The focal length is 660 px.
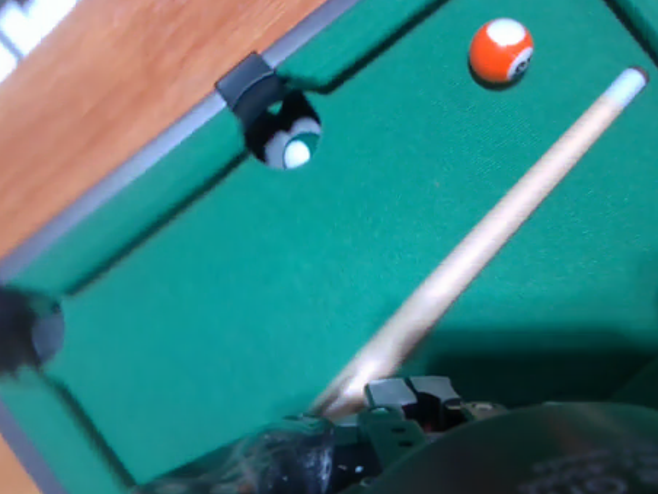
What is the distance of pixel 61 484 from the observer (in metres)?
0.272

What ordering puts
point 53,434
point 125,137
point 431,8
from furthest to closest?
point 125,137
point 431,8
point 53,434

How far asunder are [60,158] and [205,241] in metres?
0.120

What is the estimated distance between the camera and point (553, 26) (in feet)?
1.003

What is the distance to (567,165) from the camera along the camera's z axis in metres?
0.296

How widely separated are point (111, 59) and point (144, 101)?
3.1 cm

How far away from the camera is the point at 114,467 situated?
279 millimetres

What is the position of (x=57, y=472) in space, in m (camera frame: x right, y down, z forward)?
(-0.115, 0.095, 0.273)

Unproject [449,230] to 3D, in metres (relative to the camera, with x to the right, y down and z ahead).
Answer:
(0.053, -0.007, 0.295)

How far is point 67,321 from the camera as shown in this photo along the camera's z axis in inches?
11.31

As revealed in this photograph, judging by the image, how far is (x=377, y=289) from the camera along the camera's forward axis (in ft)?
0.957

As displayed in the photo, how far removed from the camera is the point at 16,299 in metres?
0.284

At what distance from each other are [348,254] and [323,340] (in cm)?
4.0

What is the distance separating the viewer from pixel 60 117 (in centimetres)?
35.8

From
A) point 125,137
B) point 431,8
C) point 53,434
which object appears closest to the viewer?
point 53,434

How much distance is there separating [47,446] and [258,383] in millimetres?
93

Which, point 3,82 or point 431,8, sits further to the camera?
point 3,82

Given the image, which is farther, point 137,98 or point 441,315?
point 137,98

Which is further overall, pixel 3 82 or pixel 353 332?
pixel 3 82

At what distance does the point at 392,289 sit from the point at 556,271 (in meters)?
0.071

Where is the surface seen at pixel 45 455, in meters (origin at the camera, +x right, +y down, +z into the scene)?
(-0.120, 0.088, 0.275)

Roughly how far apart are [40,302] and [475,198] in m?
0.199

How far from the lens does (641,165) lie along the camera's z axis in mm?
299
